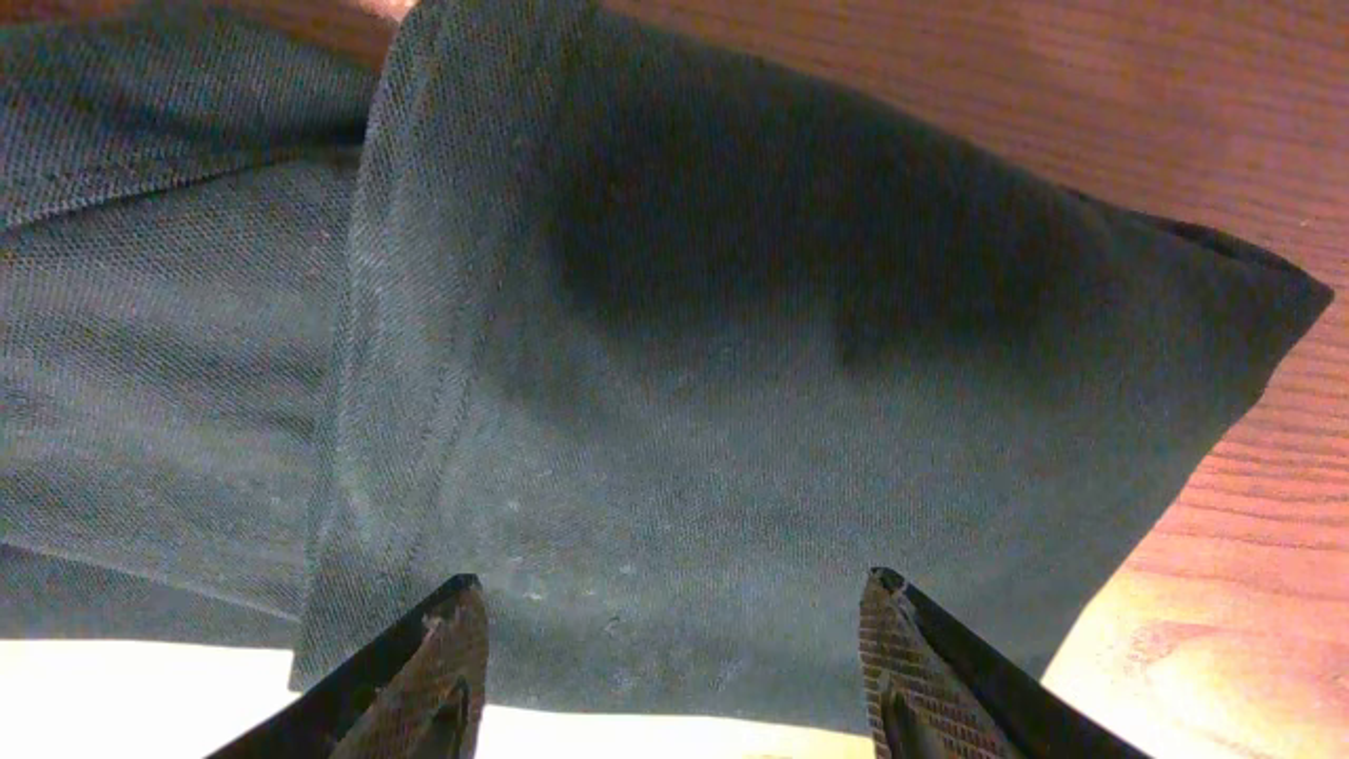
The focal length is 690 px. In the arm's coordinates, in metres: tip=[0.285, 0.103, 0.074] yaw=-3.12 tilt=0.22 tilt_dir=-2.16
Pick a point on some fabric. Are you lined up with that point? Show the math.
Fabric: at (648, 344)
Where the gripper would land: (631, 446)
Error right in the picture ≈ 0.004 m
Error up in the picture ≈ 0.026 m
Picture right, in the arm's axes = (cos(yaw), sin(yaw)) = (cos(-3.12), sin(-3.12)) = (-1.000, -0.022)
Picture up, in the arm's axes = (-sin(yaw), cos(yaw)) = (0.022, -1.000)
Move = error right × picture right + error up × picture up = 0.004 × (-1.000, -0.022) + 0.026 × (0.022, -1.000) = (-0.003, -0.026) m
Goal = tip + move = (0.285, 0.103) + (-0.003, -0.026) = (0.282, 0.077) m
Distance to move = √((-0.003)² + (-0.026)²) = 0.026 m
Lined up (within 0.02 m)? 0.026 ≥ 0.02, so no
